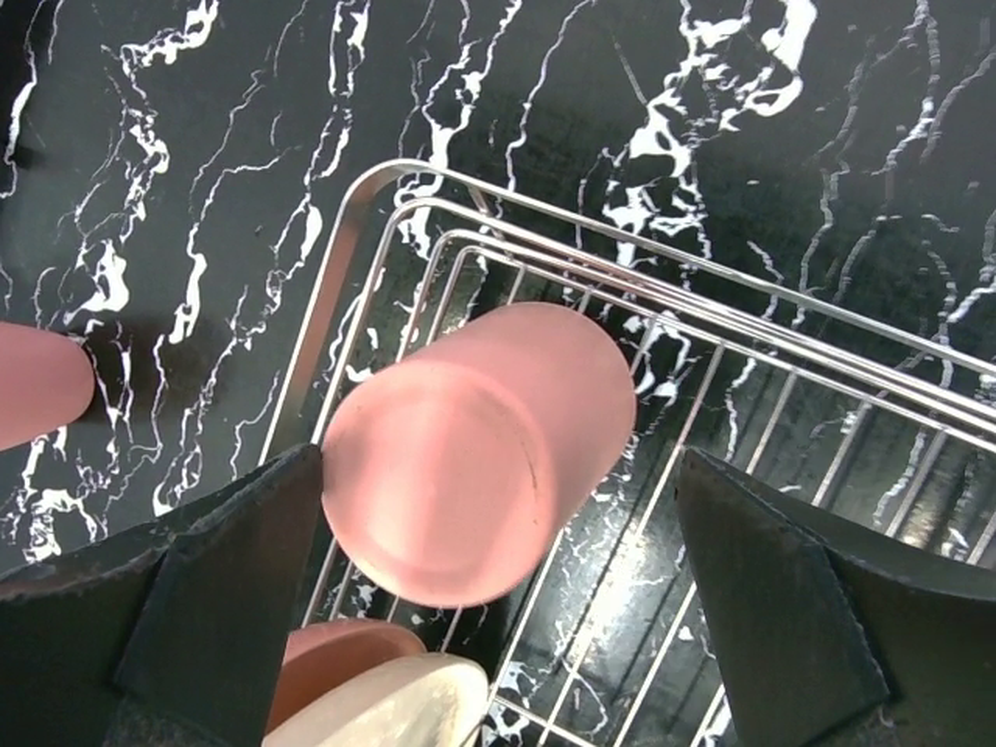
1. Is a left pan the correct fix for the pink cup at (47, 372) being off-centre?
Yes
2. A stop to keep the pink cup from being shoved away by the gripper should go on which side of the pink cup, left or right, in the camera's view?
Left
